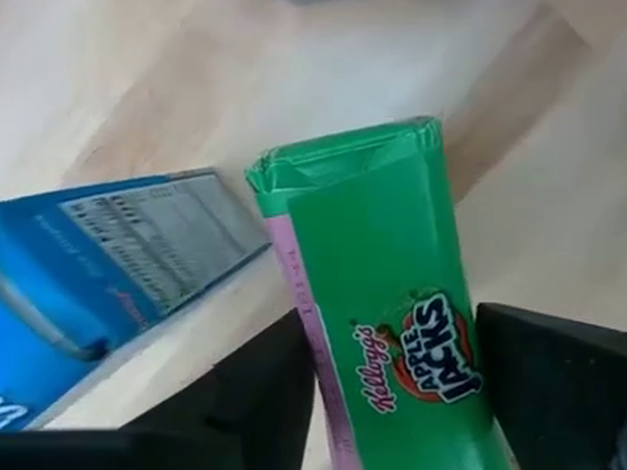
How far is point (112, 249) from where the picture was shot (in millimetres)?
124

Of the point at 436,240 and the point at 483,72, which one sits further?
the point at 483,72

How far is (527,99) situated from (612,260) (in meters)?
0.074

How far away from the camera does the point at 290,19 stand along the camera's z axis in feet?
0.664

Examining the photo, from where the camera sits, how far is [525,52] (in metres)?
0.190

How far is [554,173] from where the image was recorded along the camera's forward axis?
196 millimetres

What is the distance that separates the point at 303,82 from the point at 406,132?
0.428 ft

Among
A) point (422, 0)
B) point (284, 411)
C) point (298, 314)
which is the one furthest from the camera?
point (422, 0)

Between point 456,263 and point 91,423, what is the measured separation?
9.05 inches

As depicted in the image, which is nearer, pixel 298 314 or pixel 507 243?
pixel 298 314

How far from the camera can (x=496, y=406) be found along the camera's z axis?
0.091 m

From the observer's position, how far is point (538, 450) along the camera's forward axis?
75 mm

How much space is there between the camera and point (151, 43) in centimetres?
21.4

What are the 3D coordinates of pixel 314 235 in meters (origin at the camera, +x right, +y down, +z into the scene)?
(0.000, 0.000, 0.086)

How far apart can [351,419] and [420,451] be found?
1.4 centimetres

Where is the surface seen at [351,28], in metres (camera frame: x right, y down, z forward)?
(0.015, -0.081, 0.199)

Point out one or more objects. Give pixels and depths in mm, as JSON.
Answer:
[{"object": "blue box", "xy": [47, 300], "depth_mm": 103}]

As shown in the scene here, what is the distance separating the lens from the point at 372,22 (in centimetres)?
19.7
